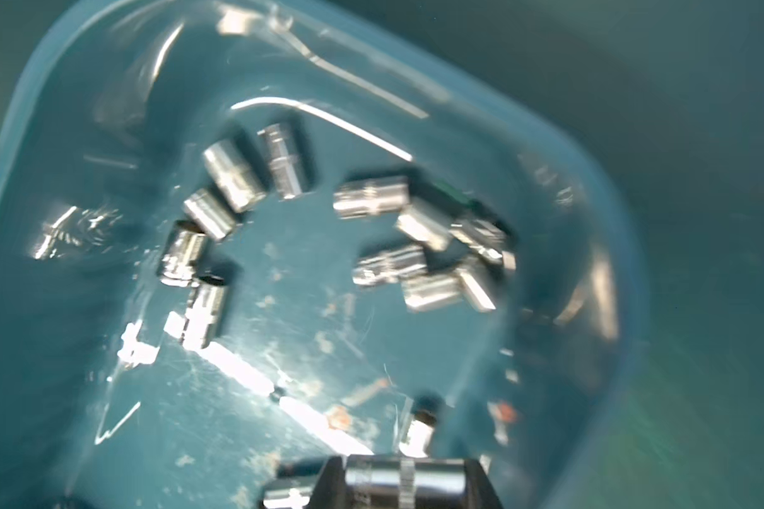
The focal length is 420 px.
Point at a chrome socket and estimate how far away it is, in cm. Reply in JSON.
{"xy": [211, 214], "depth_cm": 16.0}
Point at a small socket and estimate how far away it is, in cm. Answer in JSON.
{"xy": [228, 167], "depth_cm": 15.7}
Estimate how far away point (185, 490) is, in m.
0.181
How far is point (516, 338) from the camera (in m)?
0.160
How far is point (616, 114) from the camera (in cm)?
16.2
